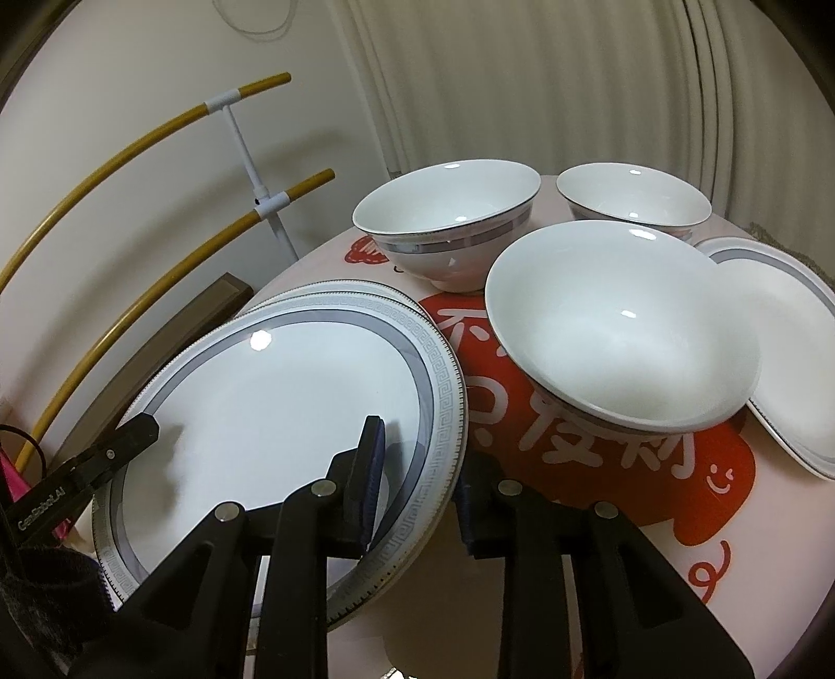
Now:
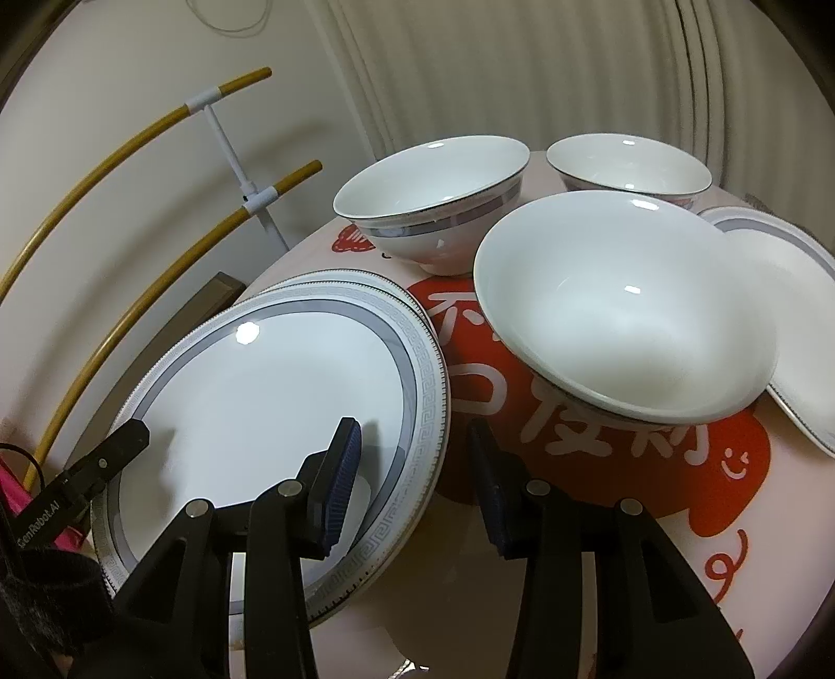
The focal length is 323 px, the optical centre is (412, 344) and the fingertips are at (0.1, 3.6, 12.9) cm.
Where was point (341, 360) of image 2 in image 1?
[352, 368]
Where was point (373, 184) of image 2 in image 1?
[391, 201]
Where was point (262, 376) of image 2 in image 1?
[273, 381]
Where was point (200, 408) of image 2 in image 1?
[213, 409]
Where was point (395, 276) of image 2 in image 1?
[407, 290]
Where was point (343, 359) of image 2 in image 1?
[355, 367]
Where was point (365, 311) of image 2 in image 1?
[382, 322]
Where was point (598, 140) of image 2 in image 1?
[606, 169]
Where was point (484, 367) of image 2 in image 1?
[487, 380]
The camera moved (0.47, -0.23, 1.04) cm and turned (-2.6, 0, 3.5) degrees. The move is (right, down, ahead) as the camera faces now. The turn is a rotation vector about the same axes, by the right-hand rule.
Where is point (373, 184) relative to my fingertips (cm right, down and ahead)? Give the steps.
In image 1: (391, 201)
Lens distortion: small
Corrected for the turn = (391, 201) rotated by (2.6, 0, -3.5) degrees = (381, 185)
Shift in x = 381 - 373 = 8 px, too small to triangulate
Depth: about 21.2 cm
Right of the camera: about -2.8 cm
Down from the camera: about -11.5 cm
Offset = (right, down, depth) - fingertips = (-2.8, -11.5, 21.2) - (0.1, 3.6, 12.9) = (-2.9, -15.1, 8.3) cm
Is that point where the fingertips would close? no
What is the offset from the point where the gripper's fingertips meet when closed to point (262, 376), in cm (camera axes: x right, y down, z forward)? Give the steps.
In image 1: (273, 381)
Lens distortion: too large to triangulate
Depth: about 16.9 cm
Right of the camera: about -8.5 cm
Down from the camera: about 1.9 cm
Offset = (right, down, depth) - fingertips = (-8.5, 1.9, 16.9) - (0.1, 3.6, 12.9) = (-8.6, -1.7, 4.0) cm
Is that point where the fingertips would close? no
